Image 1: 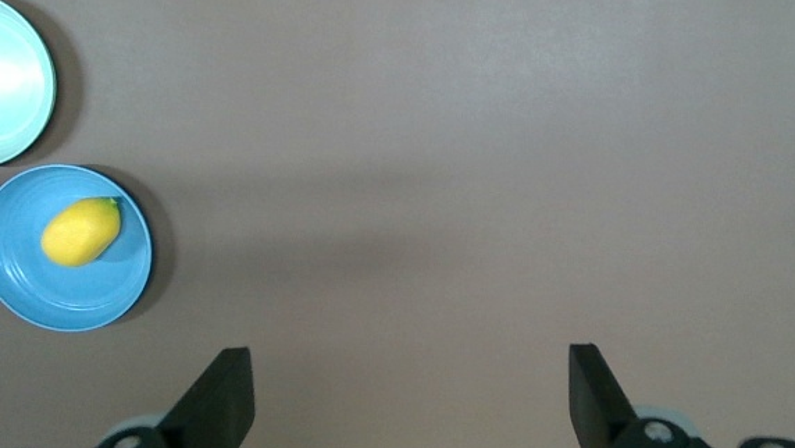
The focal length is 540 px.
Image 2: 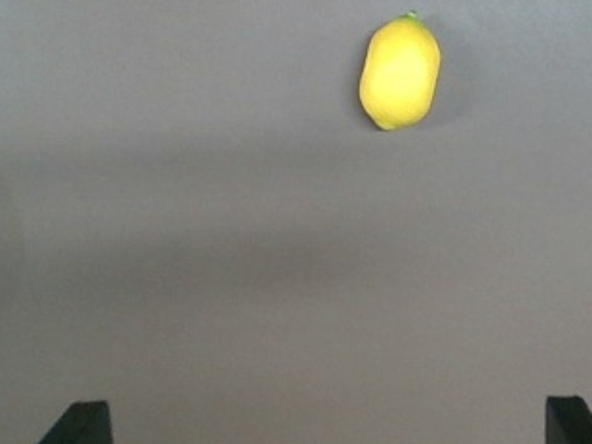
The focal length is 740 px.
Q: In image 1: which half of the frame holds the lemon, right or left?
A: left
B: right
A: A: left
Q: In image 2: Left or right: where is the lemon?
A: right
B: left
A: A: right
